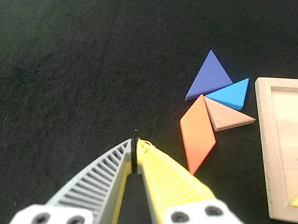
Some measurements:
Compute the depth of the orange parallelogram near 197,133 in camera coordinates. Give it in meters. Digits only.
0.173
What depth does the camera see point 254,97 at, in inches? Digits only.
7.7
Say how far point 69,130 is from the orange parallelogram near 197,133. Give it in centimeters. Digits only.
11.4
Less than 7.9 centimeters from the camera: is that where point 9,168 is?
no
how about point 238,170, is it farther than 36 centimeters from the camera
no
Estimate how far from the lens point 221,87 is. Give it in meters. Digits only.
0.194
